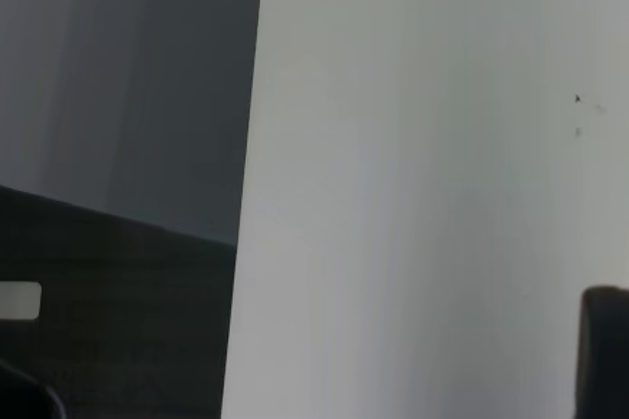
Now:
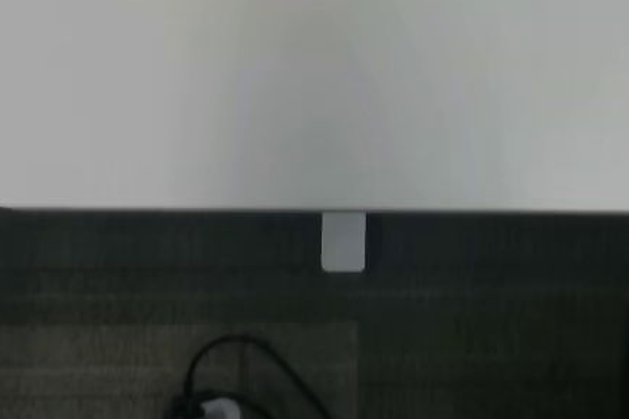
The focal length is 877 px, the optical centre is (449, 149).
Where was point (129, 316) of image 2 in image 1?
out of view
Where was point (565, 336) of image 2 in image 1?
out of view
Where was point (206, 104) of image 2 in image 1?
[429, 387]
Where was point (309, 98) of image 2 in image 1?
[520, 385]
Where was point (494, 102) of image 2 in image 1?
out of view
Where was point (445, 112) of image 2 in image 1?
out of view
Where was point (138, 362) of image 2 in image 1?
out of view
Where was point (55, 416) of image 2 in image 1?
out of view
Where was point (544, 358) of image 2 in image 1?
out of view
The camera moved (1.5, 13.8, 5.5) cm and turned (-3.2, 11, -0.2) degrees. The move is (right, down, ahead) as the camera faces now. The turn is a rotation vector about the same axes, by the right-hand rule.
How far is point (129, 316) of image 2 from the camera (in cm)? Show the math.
In image 1: out of view, so can't triangulate
Estimated depth ≈ 130.3 cm
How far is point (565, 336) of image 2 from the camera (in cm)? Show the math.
In image 1: out of view, so can't triangulate
Estimated depth ≈ 129.0 cm
